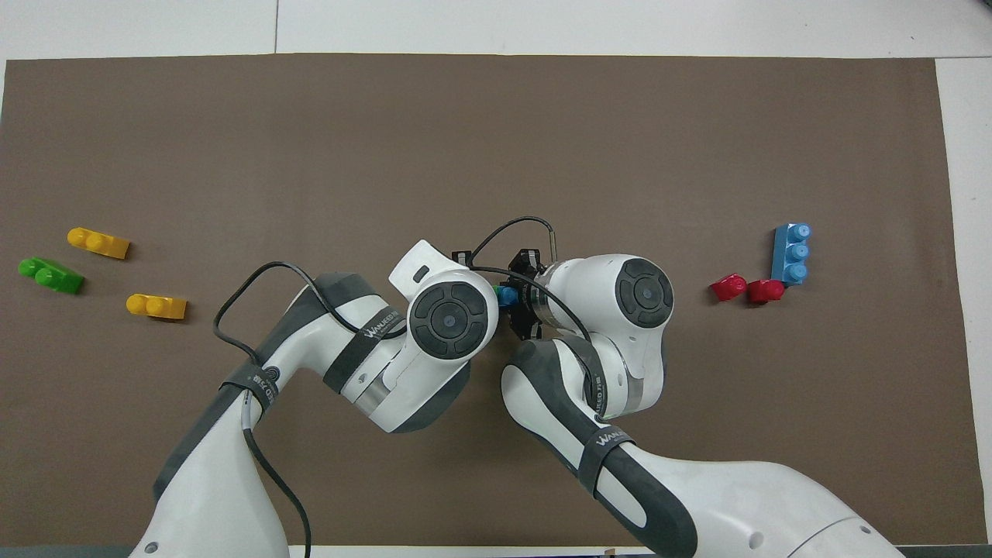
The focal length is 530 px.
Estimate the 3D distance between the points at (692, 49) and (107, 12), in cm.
101.2
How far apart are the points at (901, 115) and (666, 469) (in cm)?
82.9
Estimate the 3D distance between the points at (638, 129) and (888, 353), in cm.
53.5
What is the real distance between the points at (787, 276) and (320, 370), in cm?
69.3
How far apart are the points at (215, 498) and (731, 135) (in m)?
0.88
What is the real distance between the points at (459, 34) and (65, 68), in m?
0.68
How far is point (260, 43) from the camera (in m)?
0.90
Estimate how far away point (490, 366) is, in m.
0.84
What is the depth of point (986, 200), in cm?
87.4
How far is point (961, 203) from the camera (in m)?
0.88
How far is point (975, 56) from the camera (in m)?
0.90
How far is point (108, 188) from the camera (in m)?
0.88
